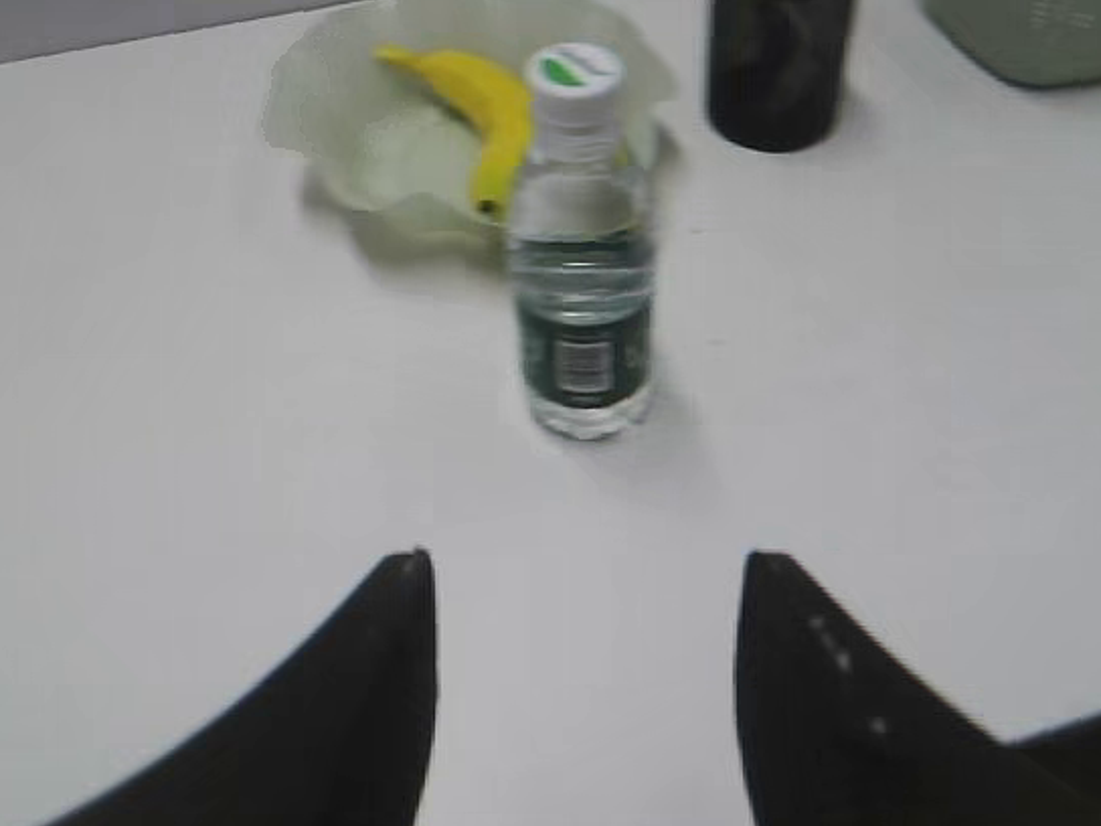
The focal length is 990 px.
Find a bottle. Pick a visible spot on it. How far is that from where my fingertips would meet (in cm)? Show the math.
Where the fingertips would meet: pixel (587, 648), depth ≈ 12.0 cm
Bottle: pixel (577, 211), depth ≈ 34.6 cm
Forward = object depth − fingertip depth = 34.6 − 12.0 = 22.6 cm
Right of the fingertips ≈ 0.2 cm
Down from the fingertips ≈ -8.5 cm
Straight-line distance = √(forward² + right² + down²) = √(22.6² + 0.2² + (-8.5)²) = 24.1 cm
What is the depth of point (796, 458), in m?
0.424
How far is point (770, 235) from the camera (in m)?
0.516
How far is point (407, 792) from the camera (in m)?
0.104
